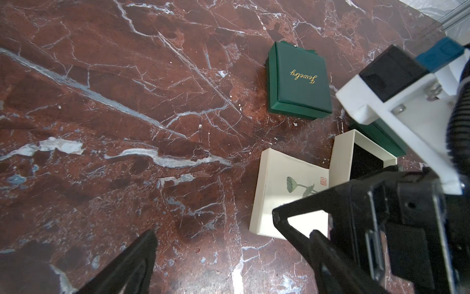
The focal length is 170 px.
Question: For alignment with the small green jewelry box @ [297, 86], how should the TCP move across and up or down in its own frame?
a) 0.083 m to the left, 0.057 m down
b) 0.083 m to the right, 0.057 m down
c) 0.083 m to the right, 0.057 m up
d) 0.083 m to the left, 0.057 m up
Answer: c

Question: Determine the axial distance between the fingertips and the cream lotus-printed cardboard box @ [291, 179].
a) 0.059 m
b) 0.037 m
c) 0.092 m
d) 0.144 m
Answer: c

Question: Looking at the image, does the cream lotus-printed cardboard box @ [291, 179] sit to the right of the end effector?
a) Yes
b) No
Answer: a

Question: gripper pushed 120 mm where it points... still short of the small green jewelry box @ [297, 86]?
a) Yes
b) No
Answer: a

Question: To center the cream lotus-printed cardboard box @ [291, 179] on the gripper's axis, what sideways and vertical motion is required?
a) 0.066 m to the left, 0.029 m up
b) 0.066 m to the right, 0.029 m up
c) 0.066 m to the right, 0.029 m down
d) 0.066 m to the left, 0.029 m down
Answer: c

